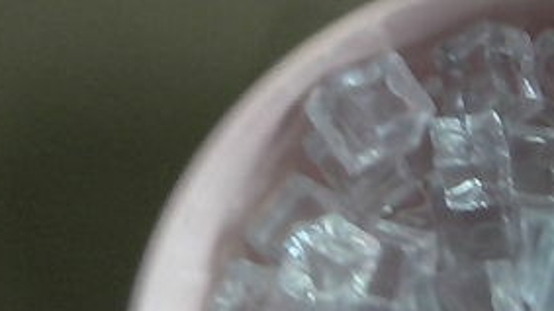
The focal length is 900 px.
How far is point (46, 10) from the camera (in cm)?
29.7
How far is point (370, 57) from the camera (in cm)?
24.0
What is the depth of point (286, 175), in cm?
25.4
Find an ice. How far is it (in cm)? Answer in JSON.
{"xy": [369, 110], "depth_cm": 23.7}
